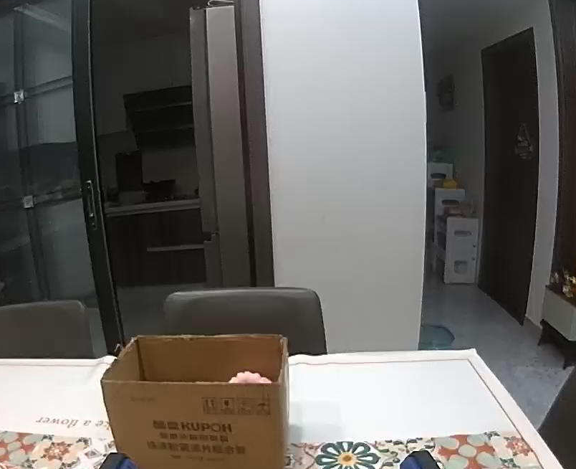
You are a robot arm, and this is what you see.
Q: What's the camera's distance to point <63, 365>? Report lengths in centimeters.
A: 85.3 cm.
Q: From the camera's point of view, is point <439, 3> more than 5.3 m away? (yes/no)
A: No.
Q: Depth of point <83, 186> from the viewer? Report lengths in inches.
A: 67.5 in.
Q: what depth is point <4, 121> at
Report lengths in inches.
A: 66.3 in.
